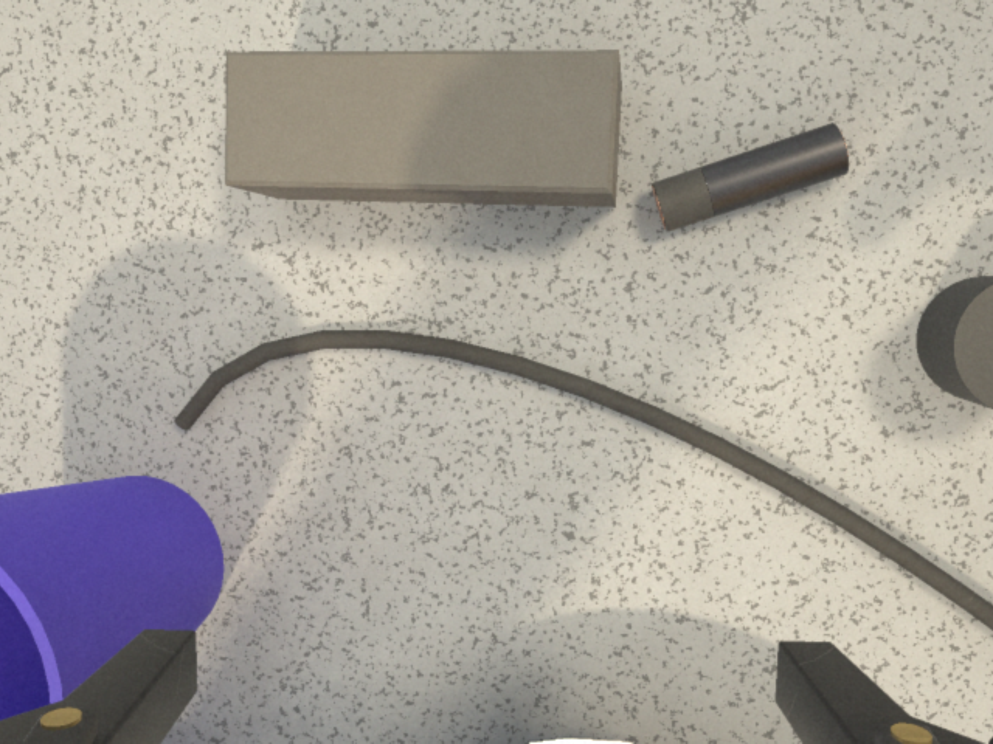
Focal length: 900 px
Looking through the camera, the block is about 22.7 cm away.
Centering the claw on the battery means moving it 7.0 cm right and 8.6 cm up.
Lining the jaws up with the block requires a translation of 1.6 cm left and 9.8 cm up.
